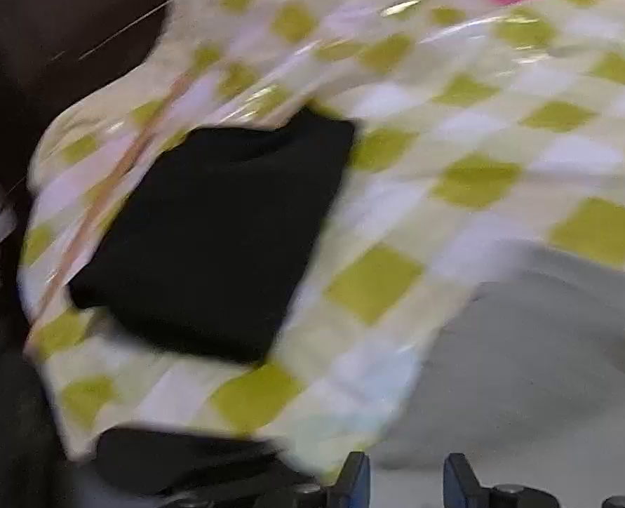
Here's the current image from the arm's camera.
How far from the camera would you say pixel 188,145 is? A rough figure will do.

52 centimetres

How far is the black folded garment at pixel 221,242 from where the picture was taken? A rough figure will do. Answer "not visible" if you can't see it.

40 centimetres

